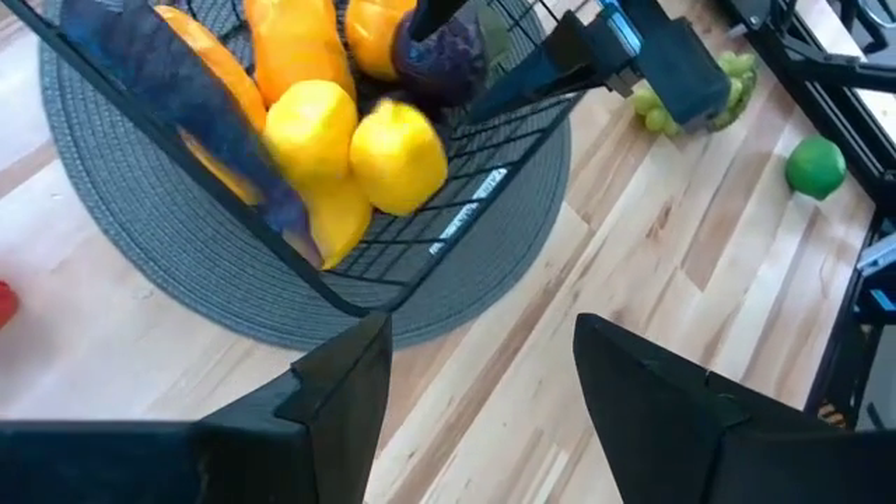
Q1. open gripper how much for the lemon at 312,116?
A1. 4.3 centimetres

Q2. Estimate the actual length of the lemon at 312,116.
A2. 6.2 centimetres

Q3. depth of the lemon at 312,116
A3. 23.8 centimetres

